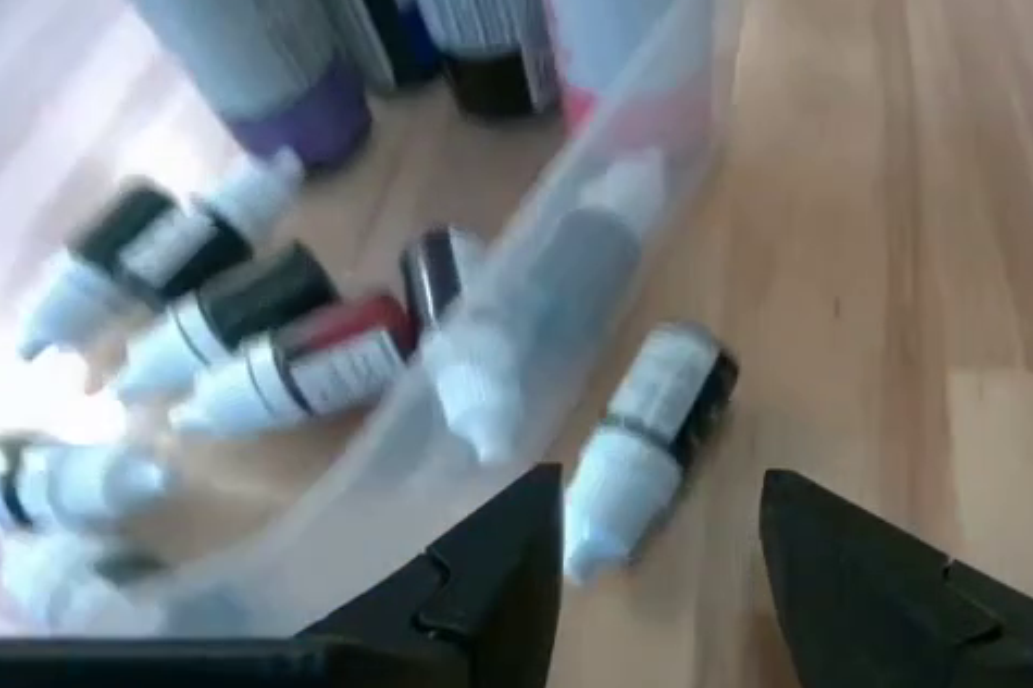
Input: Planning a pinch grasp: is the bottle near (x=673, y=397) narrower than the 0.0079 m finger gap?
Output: No.
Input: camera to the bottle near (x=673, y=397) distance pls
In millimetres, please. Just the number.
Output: 134
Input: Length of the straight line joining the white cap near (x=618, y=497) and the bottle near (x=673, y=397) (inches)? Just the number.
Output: 0.9
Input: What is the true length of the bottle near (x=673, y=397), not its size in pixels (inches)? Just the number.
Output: 2.2
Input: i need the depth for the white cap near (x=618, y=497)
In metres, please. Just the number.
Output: 0.125
